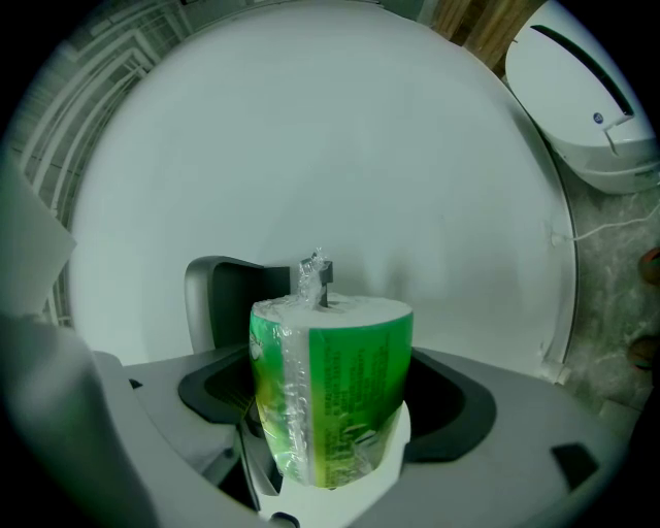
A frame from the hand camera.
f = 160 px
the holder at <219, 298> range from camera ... 9 cm
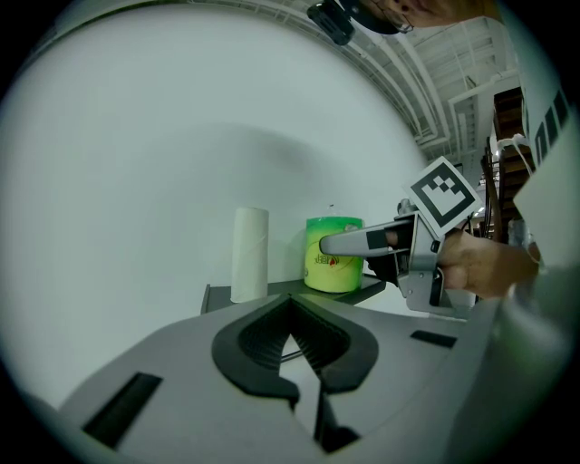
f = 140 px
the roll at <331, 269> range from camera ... 17 cm
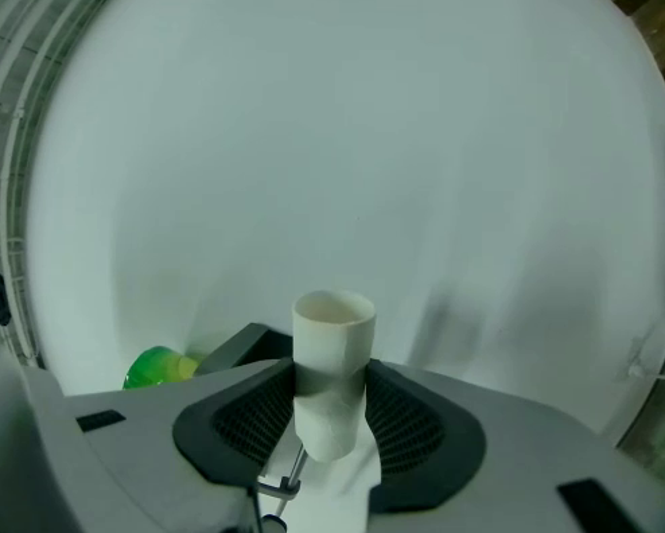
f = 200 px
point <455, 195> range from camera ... 16 cm
